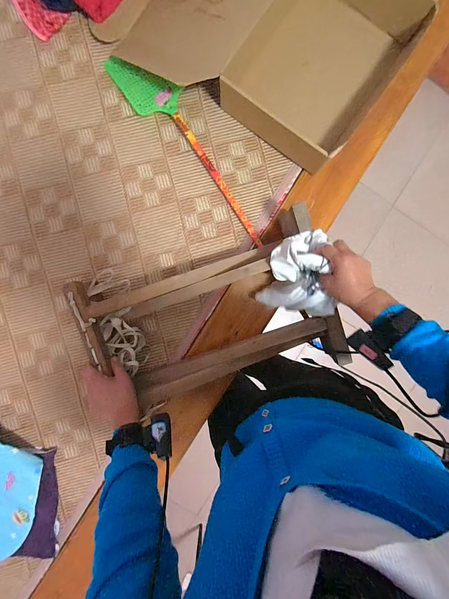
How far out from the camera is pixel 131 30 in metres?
0.556

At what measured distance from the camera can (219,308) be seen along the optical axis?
604 mm

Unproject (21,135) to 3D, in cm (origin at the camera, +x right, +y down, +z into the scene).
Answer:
(-44.5, -36.0, 56.6)

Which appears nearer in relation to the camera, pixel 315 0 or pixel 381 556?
pixel 381 556

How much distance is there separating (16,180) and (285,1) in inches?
26.27

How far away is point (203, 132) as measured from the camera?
584mm

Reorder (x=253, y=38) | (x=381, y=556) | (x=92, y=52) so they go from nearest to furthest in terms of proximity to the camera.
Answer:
(x=381, y=556)
(x=253, y=38)
(x=92, y=52)

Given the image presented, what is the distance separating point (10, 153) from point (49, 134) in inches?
3.70

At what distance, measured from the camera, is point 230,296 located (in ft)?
1.965

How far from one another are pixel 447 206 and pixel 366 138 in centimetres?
181.7

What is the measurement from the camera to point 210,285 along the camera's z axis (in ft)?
1.761

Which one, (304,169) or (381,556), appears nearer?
(381,556)

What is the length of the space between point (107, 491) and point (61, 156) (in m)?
0.655

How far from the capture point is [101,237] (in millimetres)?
590

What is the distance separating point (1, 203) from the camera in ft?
1.886

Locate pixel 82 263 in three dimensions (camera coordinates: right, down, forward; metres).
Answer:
(-0.326, -0.082, 0.592)

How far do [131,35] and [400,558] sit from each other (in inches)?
34.15

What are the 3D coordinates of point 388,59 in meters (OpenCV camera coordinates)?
(0.366, -0.535, 0.576)

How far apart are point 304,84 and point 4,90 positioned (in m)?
0.643

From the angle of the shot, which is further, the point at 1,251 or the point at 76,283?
the point at 1,251

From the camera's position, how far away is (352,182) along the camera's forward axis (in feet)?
1.975

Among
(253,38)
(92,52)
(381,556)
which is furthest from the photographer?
(92,52)

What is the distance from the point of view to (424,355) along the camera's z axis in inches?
13.43
